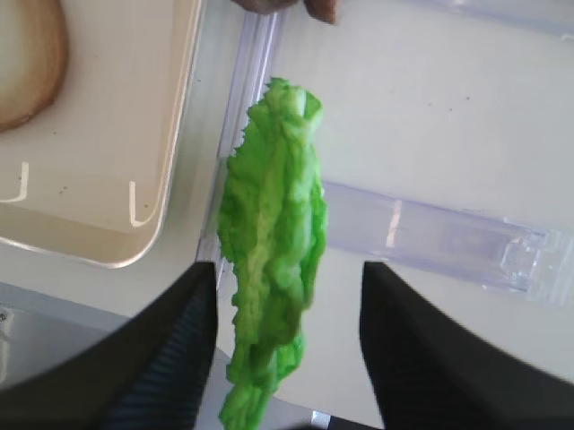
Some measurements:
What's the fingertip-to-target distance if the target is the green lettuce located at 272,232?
25 millimetres.
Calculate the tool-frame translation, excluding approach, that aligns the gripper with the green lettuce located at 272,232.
4 millimetres left, then 24 millimetres up.
